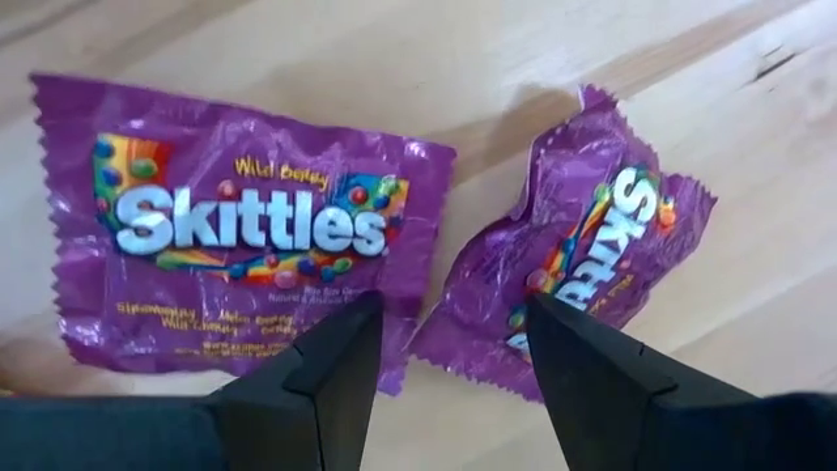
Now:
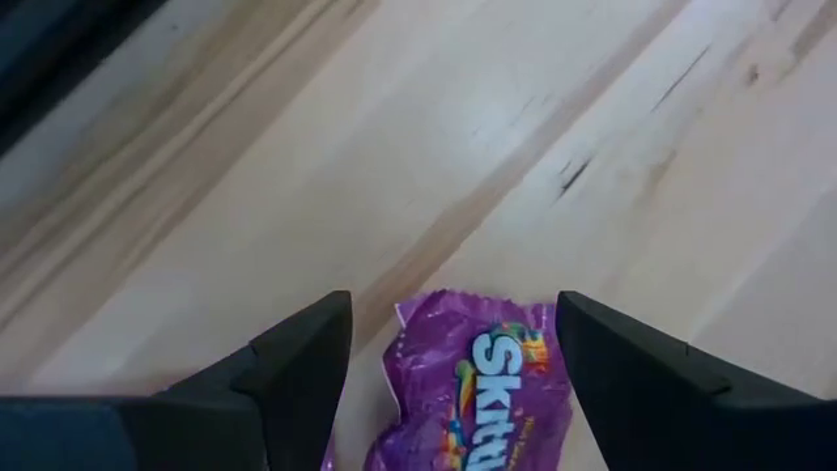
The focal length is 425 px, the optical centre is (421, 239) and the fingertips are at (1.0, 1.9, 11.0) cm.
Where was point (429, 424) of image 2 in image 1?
[544, 234]
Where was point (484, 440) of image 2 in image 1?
[582, 277]
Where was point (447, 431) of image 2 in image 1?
[558, 249]
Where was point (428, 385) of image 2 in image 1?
[561, 193]
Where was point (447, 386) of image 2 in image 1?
[579, 203]
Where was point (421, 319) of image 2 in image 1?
[577, 126]
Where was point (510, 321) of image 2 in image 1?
[655, 173]
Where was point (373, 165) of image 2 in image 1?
out of view
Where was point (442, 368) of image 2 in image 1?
[582, 183]
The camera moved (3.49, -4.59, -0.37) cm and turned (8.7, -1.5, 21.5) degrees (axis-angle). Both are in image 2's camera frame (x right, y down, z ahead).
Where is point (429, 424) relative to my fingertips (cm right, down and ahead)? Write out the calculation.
In image 1: (544, 234)
Lens distortion: small
Without the rotation = (544, 234) rotated by (-8.7, 1.5, -21.5) degrees = (558, 250)
Disparity in y = 250 - 424 = -174 px
Pixels from centre = 250 - 239 = 11 px
Depth = (focal length * move down - pixels from centre * move ahead) / disparity = (425 * (-4.59) - 11 * (-0.37)) / (-174) = (-1950.75 - (-4.07)) / (-174) = -1946.68 / (-174) = 11.2 cm
Right of the camera = (x - centre x) * depth / focal length = (429 - 421) * 11.2 / 425 = 0.2 cm
Down from the camera = (y - centre y) * depth / focal length = (424 - 239) * 11.2 / 425 = 4.9 cm
Offset = (right, down, depth) - fingertips = (0.2, 4.9, 11.2) - (1.0, 1.9, 11.0) = (-0.8, 3.0, 0.2) cm
Would closing now pinch that exact spot? no
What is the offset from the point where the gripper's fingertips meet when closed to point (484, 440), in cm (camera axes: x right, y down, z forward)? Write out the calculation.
In image 1: (582, 277)
Lens distortion: small
Without the rotation = (582, 277) rotated by (-8.7, 1.5, -21.5) degrees = (612, 276)
Disparity in y = 276 - 440 = -164 px
Pixels from centre = 276 - 239 = 37 px
Depth = (focal length * move down - pixels from centre * move ahead) / disparity = (425 * (-4.59) - 37 * (-0.37)) / (-164) = (-1950.75 - (-13.69)) / (-164) = -1937.06 / (-164) = 11.8 cm
Right of the camera = (x - centre x) * depth / focal length = (484 - 421) * 11.8 / 425 = 1.7 cm
Down from the camera = (y - centre y) * depth / focal length = (440 - 239) * 11.8 / 425 = 5.6 cm
Offset = (right, down, depth) - fingertips = (1.7, 5.6, 11.8) - (1.0, 1.9, 11.0) = (0.7, 3.7, 0.8) cm
Would closing now pinch that exact spot? no
